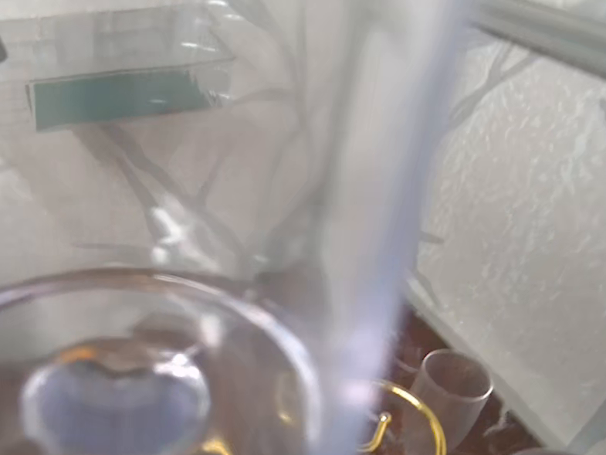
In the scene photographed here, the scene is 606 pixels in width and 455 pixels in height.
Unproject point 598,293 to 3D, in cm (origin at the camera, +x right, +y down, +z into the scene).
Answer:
(31.0, 7.6, 70.5)

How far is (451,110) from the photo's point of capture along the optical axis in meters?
0.850

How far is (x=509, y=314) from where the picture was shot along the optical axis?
2.645ft

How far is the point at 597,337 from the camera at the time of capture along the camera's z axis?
0.709 metres

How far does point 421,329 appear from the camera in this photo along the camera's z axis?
865mm

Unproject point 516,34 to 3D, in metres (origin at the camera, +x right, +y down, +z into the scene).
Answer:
(0.223, -0.198, 0.729)

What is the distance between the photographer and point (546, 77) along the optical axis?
2.395 feet

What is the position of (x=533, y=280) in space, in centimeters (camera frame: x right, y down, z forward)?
(27.1, 7.0, 77.4)

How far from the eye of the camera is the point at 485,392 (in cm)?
48.2

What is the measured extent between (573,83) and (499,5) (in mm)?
124

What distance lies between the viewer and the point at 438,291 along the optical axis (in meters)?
0.915

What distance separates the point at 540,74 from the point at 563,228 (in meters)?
0.167

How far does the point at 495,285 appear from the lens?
0.823 metres

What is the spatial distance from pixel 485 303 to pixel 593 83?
0.938 ft

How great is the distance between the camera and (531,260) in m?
0.773
